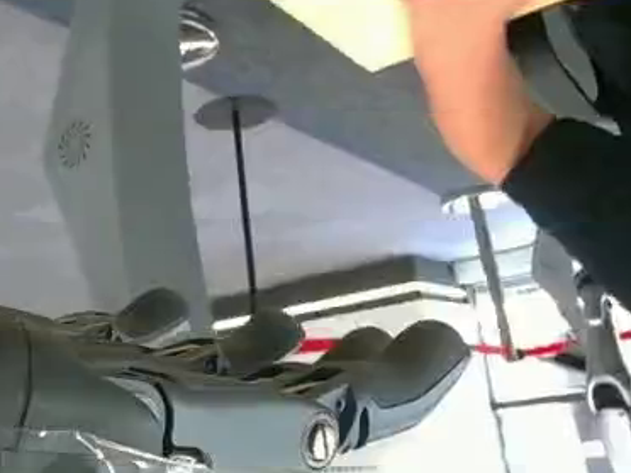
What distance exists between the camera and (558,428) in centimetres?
535.9

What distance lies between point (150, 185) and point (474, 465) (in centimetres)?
446.9

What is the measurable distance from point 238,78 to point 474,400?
377.4 cm

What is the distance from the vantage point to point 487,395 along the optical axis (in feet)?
18.22

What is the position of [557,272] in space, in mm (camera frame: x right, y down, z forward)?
(1055, 148, 3381)

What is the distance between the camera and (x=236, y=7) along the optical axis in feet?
6.44

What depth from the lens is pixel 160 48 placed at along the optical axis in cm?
145.5

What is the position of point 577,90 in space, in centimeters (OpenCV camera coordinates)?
(35.1, -19.9, 101.4)

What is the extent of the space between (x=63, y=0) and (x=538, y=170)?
1.50 m

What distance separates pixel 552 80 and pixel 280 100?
5.676 feet

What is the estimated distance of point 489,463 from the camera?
17.456ft

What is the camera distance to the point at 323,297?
5647 mm

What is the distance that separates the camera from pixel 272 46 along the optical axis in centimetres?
221.6

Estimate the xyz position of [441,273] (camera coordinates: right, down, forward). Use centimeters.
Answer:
(91.8, 26.3, 560.7)

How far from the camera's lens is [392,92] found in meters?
2.70

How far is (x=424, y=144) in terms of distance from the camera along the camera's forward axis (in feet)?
10.95
